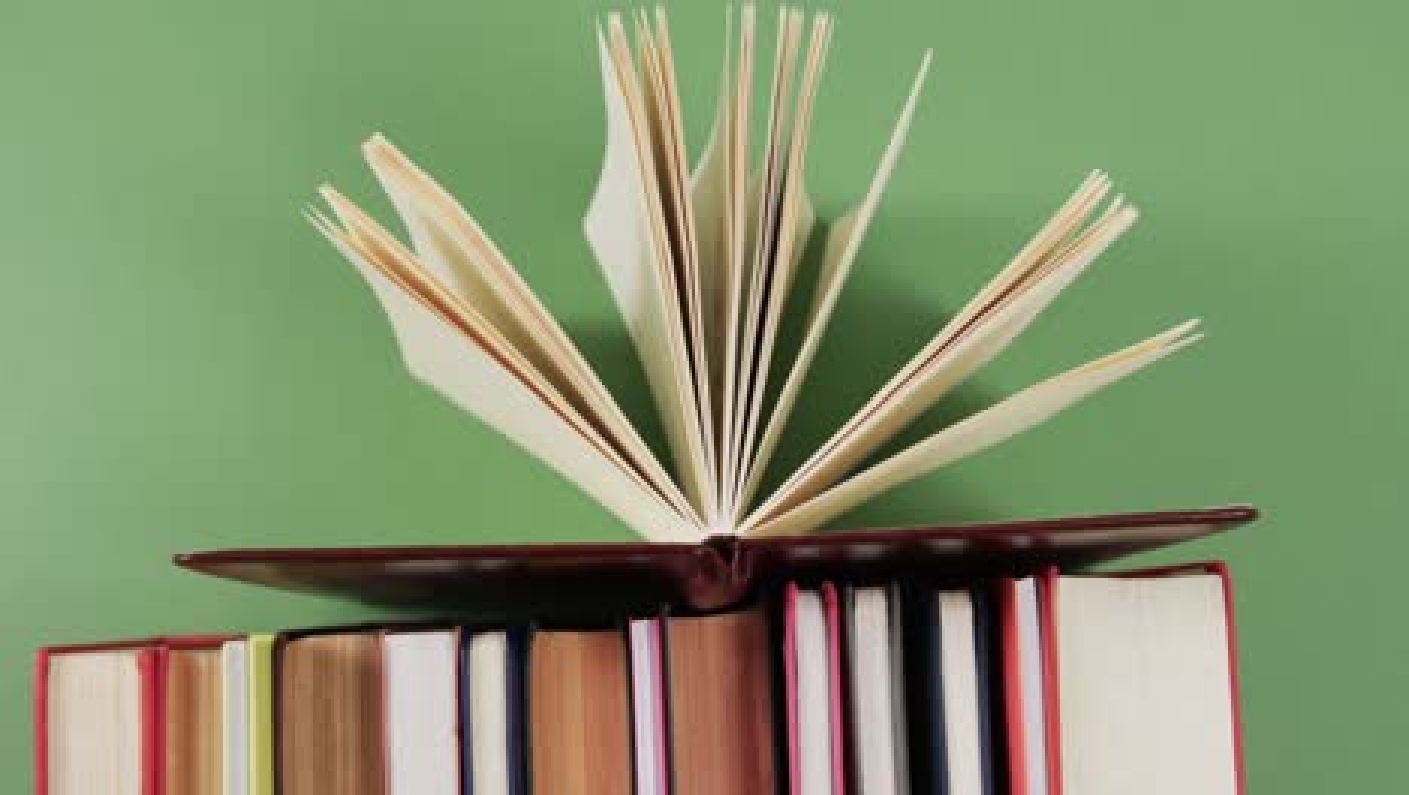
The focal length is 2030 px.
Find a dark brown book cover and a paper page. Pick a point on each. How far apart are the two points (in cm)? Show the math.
Dark brown book cover: pixel (699, 570), depth ~ 52.5 cm
Paper page: pixel (763, 227), depth ~ 55.0 cm
Gap in the image plane ~ 9.3 cm
Depth gap = 55.0 - 52.5 = 2.5 cm
Total distance = sqrt(gap in the image plane**2 + depth gap**2) = sqrt(9.3**2 + 2.5**2) = 9.6 cm
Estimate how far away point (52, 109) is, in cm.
67.9
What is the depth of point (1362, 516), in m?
0.680
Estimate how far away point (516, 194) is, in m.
0.680
